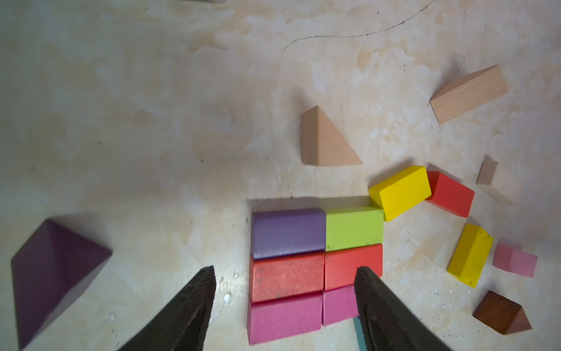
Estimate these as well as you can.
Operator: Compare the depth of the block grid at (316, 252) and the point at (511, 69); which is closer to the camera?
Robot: block grid at (316, 252)
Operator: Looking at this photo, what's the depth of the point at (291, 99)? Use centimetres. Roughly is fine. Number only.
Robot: 17
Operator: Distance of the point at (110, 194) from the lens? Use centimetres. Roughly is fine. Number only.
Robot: 13
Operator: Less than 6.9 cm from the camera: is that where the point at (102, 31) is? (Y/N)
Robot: N.
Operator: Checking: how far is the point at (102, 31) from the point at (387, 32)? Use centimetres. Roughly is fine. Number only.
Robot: 23
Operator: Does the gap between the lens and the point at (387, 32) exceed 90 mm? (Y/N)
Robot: Y.
